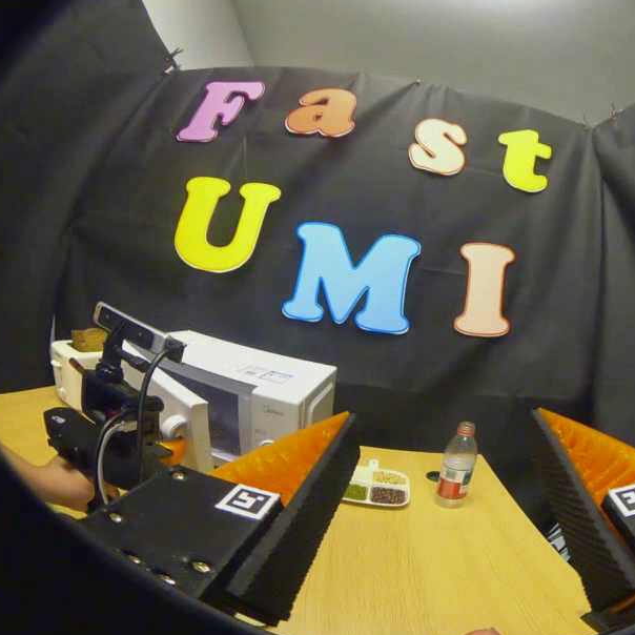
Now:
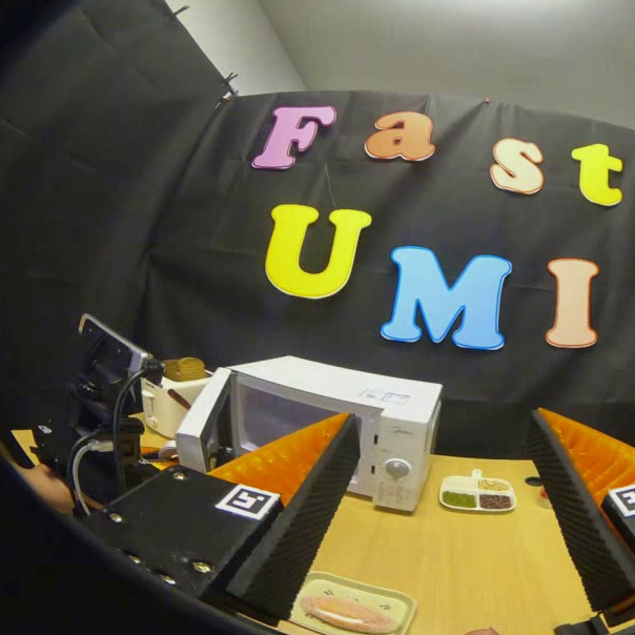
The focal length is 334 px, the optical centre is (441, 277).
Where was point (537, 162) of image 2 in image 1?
[460, 144]
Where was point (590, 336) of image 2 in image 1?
[502, 326]
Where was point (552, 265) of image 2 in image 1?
[465, 249]
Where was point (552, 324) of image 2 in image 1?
[461, 310]
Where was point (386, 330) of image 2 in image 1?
[287, 308]
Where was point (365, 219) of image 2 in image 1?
[274, 193]
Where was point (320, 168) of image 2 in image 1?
[239, 142]
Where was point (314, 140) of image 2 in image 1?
[239, 114]
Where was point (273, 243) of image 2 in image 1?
[184, 215]
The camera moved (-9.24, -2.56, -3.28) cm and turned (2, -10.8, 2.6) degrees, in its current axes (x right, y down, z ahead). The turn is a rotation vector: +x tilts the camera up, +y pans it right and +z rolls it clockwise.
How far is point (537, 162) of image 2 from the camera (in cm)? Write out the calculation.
Same point in image 1: (460, 144)
Lens distortion: too large to triangulate
Depth ≈ 105.2 cm
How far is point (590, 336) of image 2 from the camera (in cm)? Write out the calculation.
Same point in image 1: (502, 326)
Lens distortion: too large to triangulate
Depth ≈ 90.1 cm
